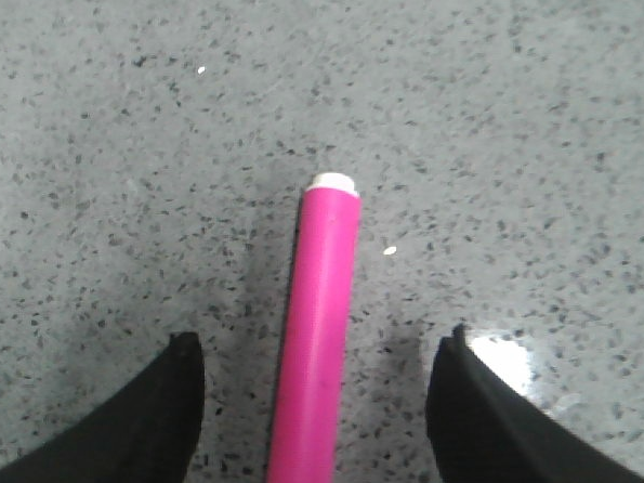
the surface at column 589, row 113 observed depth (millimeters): 158
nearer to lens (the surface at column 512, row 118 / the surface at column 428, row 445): surface at column 428, row 445
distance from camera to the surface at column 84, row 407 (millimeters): 143
